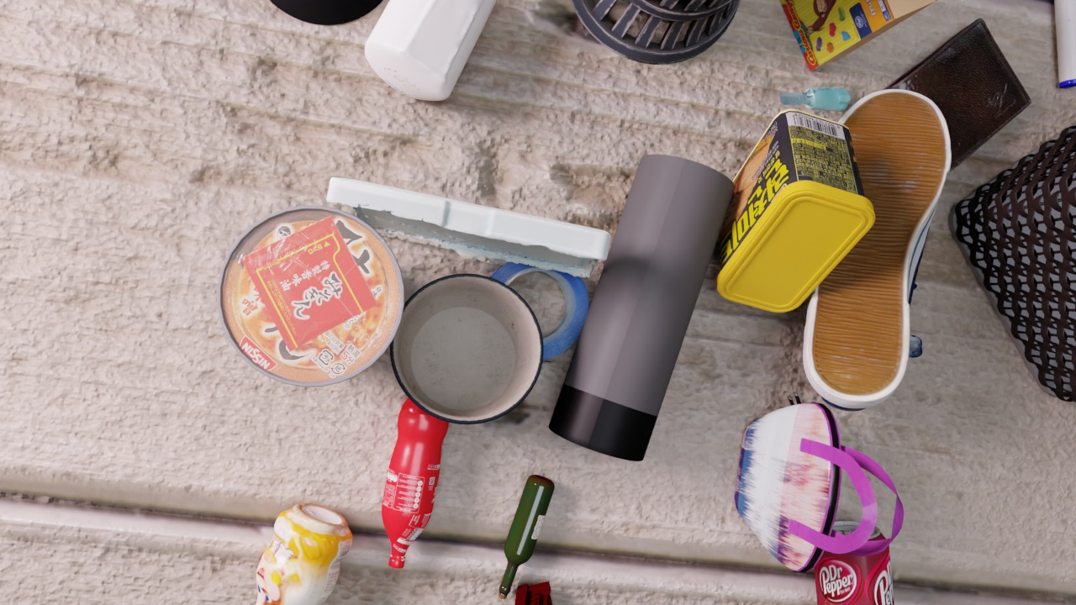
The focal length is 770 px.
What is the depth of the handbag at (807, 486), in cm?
61.7
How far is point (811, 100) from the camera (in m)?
0.639
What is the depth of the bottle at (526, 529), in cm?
65.3
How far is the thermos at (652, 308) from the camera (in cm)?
64.1
